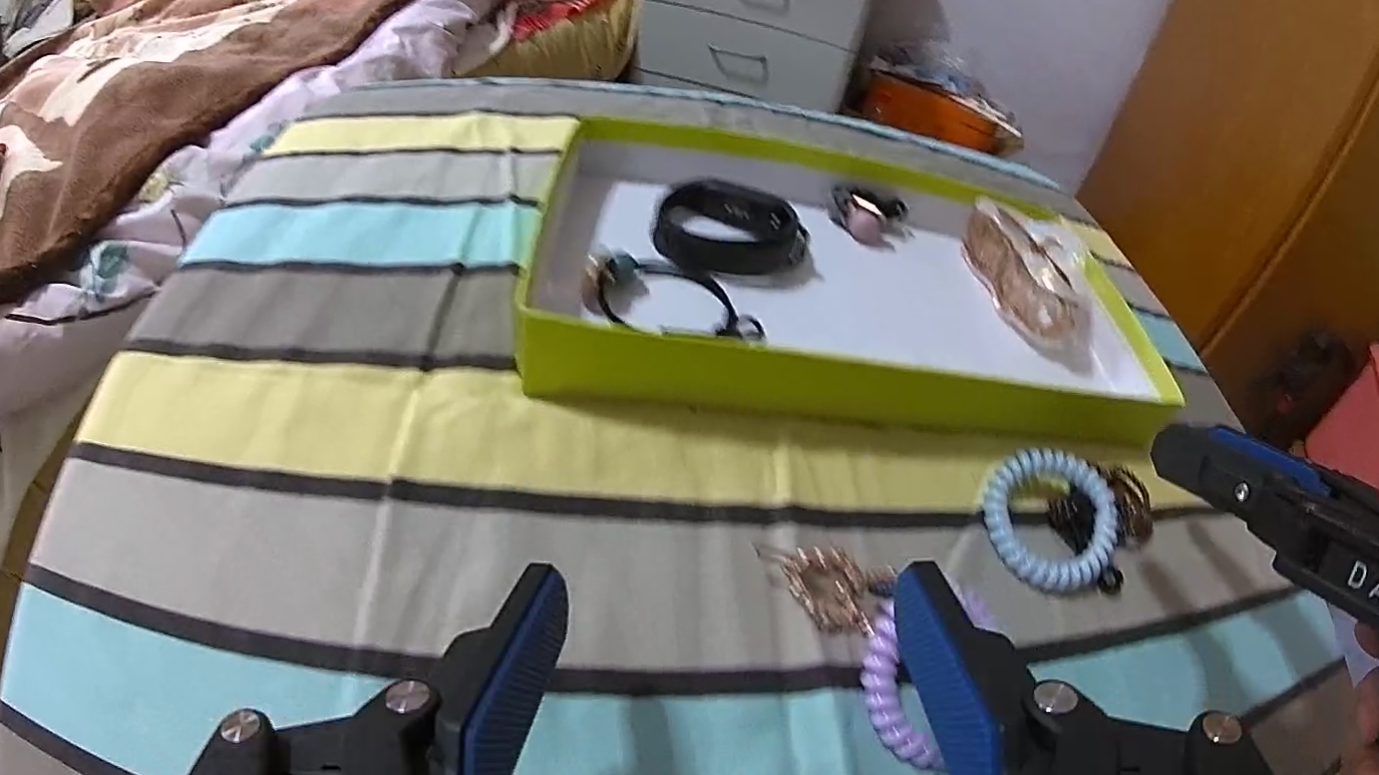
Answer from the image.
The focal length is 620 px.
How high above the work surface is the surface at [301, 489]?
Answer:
0 mm
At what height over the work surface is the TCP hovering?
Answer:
35 mm
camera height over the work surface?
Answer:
155 mm
